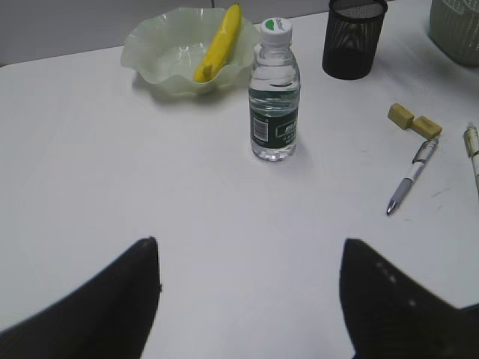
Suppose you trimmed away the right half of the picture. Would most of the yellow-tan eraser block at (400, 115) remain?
no
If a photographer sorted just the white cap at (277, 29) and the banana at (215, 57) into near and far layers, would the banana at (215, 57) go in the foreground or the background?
the background
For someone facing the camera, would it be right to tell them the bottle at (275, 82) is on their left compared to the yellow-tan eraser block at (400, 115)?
no
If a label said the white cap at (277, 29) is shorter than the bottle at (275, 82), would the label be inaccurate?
no
